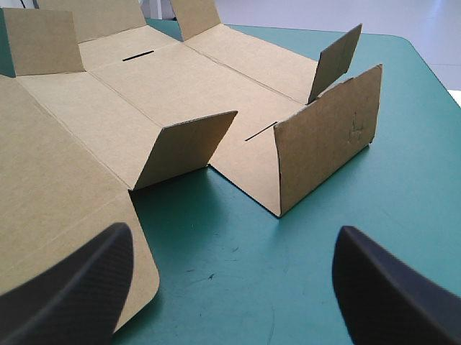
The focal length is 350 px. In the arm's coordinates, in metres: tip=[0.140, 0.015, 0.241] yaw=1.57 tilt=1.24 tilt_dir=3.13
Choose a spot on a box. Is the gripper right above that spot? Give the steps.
Box: at (145, 94)
Spot straight below the gripper: below the picture
Offset right in the picture ≈ -0.114 m
Offset up in the picture ≈ 0.364 m
Picture right, in the arm's axes = (cos(yaw), sin(yaw)) = (cos(1.57), sin(1.57)) = (0.001, 1.000)
Picture up, in the arm's axes = (-sin(yaw), cos(yaw)) = (-1.000, 0.001)
Move = offset right × picture right + offset up × picture up = -0.114 × (0.001, 1.000) + 0.364 × (-1.000, 0.001) = (-0.364, -0.114) m
Goal = tip + move = (0.140, 0.015) + (-0.364, -0.114) = (-0.224, -0.099) m
Length of the move = √((-0.364)² + (-0.114)²) = 0.381 m
Lined up (within 0.02 m)? 0.381 ≥ 0.02, so no
